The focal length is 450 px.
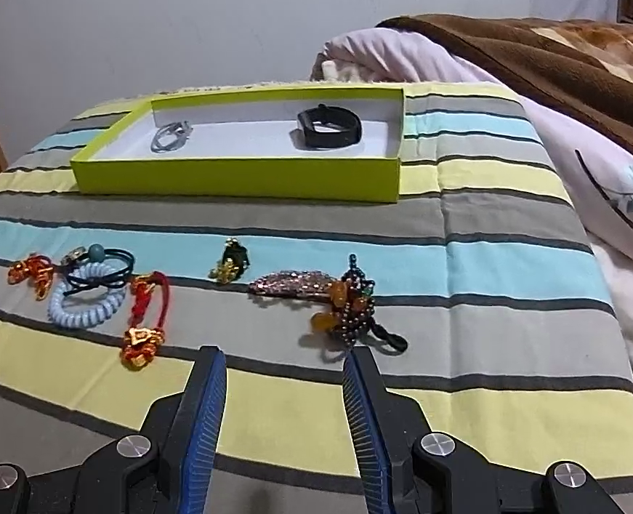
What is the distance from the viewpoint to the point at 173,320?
0.24 meters

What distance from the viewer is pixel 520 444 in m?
0.16

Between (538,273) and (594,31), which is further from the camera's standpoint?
(594,31)

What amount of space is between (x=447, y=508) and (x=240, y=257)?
0.21 metres

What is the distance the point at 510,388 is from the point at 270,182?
0.21 m

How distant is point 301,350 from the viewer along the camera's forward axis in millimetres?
215

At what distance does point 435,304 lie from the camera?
230 mm

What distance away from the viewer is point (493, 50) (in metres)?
0.63

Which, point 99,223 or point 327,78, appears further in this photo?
point 327,78

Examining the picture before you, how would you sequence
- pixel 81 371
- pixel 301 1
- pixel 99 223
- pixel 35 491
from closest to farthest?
pixel 35 491 < pixel 81 371 < pixel 99 223 < pixel 301 1

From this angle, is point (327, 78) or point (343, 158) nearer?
point (343, 158)

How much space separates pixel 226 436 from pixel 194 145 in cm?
30.9

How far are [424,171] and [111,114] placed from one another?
1.432 feet

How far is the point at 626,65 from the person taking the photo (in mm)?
651

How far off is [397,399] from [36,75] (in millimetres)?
1512

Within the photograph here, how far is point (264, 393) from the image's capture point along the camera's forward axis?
7.74 inches

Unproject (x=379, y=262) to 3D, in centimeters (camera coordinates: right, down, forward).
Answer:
(3.7, 0.3, 26.1)

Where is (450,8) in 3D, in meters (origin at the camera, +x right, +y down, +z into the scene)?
(0.530, -0.942, 1.470)

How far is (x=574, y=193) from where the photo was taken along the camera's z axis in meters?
0.43

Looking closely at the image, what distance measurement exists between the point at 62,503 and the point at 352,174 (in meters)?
0.27

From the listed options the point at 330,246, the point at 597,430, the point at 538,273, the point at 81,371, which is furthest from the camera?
the point at 330,246

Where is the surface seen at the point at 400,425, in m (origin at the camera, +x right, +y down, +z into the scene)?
(0.018, 0.035, 0.087)

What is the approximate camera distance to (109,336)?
0.23m
